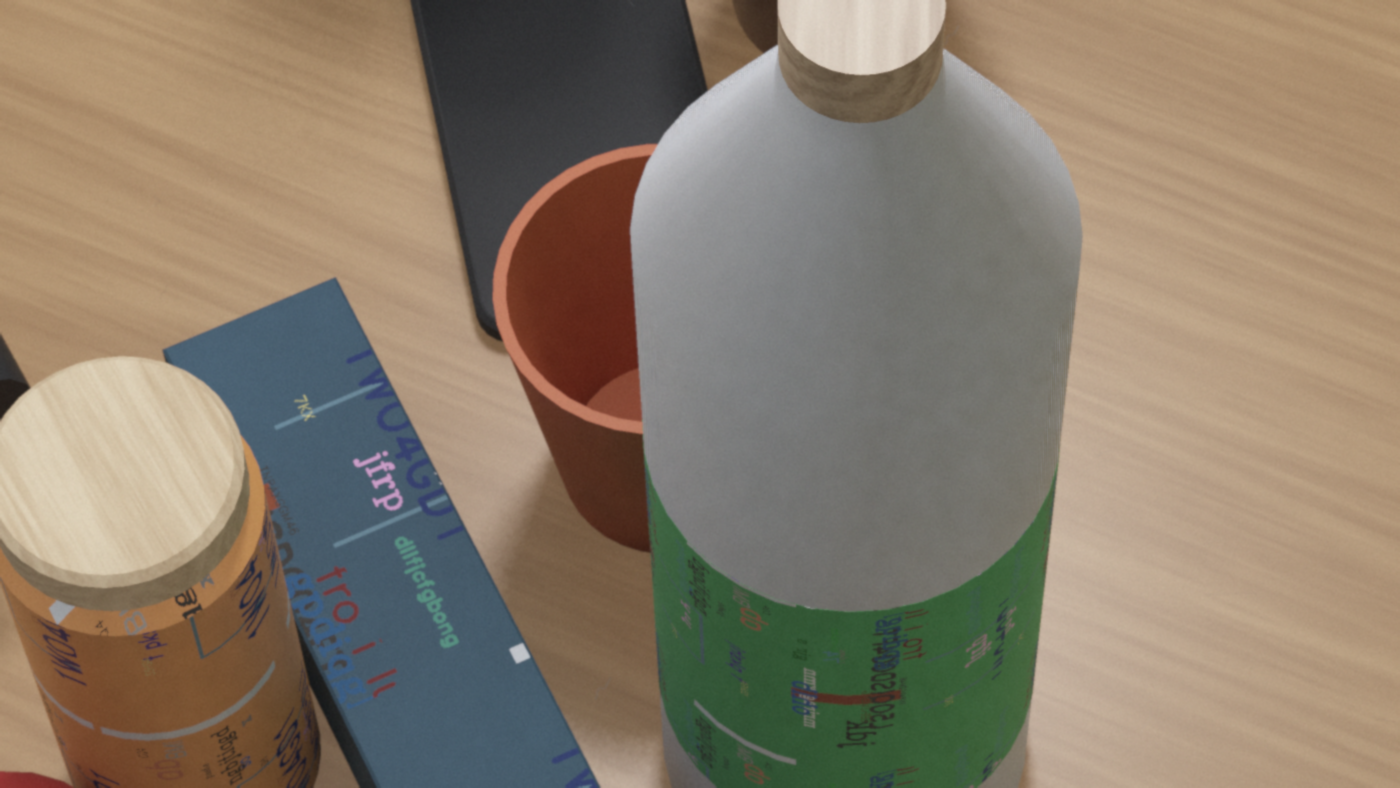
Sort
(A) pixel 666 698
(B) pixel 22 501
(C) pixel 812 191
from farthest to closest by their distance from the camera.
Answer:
(A) pixel 666 698 → (B) pixel 22 501 → (C) pixel 812 191

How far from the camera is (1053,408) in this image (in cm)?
86.7

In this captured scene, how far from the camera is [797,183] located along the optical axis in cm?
79.7

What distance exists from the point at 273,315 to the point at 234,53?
0.364 feet

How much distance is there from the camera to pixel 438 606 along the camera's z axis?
1.023 metres

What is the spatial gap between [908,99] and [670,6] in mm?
367

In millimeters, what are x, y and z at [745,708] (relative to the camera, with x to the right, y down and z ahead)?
(10, 69, 947)

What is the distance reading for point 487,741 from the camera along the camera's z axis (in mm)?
1006

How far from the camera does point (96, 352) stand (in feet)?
3.619

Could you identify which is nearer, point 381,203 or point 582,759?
point 582,759

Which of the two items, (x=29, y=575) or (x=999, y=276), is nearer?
(x=999, y=276)

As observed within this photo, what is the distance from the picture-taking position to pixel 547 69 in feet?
3.715

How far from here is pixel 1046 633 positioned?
1059mm

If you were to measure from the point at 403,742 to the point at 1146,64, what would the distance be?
0.283m

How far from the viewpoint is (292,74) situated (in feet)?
3.750

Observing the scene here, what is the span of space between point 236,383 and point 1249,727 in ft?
0.849

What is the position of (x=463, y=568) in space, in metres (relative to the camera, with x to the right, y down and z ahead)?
(-0.056, 0.041, 1.028)

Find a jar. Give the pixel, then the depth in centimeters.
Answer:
(151, 584), 90.4 centimeters
